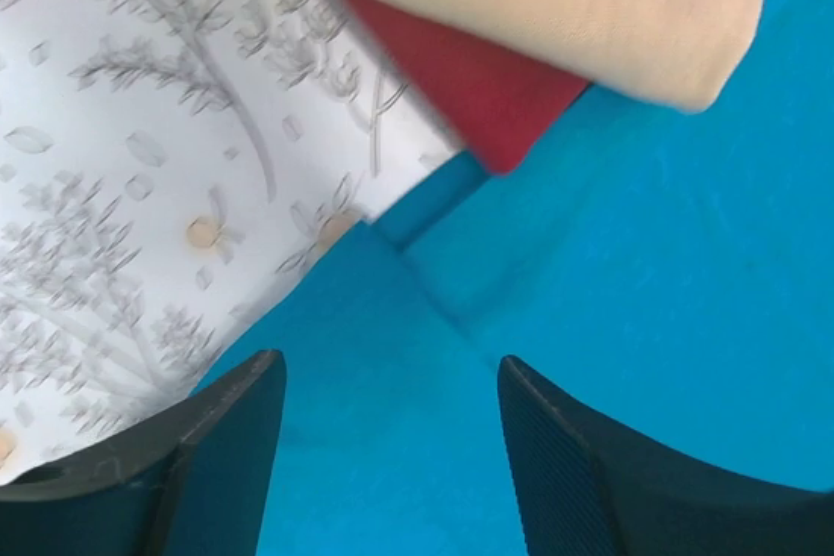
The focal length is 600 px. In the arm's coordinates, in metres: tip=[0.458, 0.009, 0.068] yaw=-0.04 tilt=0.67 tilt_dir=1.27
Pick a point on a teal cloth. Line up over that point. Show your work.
Teal cloth: pixel (684, 267)
Going straight down, the gripper lands at: (360, 320)
Error right in the image ~ 0.116 m
Error up in the image ~ 0.014 m
Image right, in the arm's axes = (cos(yaw), sin(yaw)) = (cos(-0.04), sin(-0.04)) = (0.999, -0.040)
Image up, in the arm's axes = (-sin(yaw), cos(yaw)) = (0.040, 0.999)
Move = error right * image right + error up * image up = 0.116 * (0.999, -0.040) + 0.014 * (0.040, 0.999) = (0.116, 0.009) m
New position = tip + move = (0.458, 0.009) + (0.116, 0.009) = (0.574, 0.018) m
Distance to move = sqrt(0.116**2 + 0.009**2) = 0.116 m
Lined up before moving (within 0.02 m)? 0.116 >= 0.02, so no
